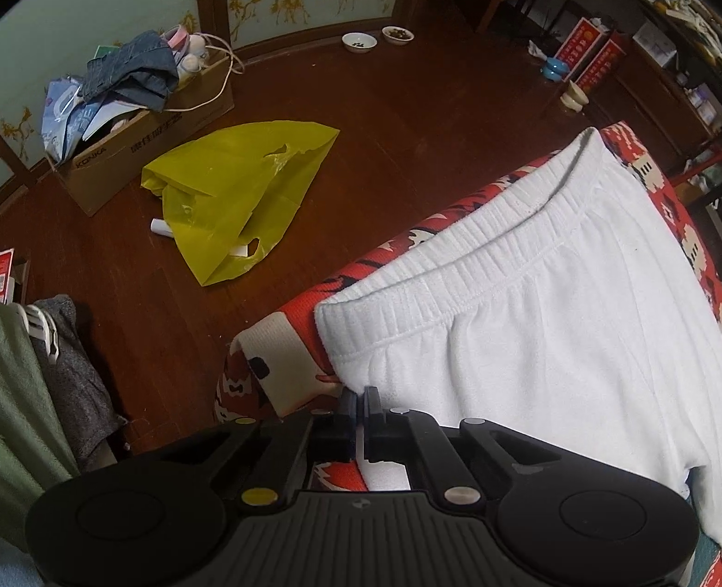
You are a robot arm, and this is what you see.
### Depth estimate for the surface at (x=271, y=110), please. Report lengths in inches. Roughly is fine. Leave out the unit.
34

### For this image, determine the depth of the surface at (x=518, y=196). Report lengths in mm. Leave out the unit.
217

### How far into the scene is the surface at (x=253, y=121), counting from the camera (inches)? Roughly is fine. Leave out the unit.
33

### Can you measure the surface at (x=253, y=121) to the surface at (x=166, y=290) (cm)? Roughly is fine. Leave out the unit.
52

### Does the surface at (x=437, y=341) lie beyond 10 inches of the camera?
no

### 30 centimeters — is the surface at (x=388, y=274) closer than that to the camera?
yes

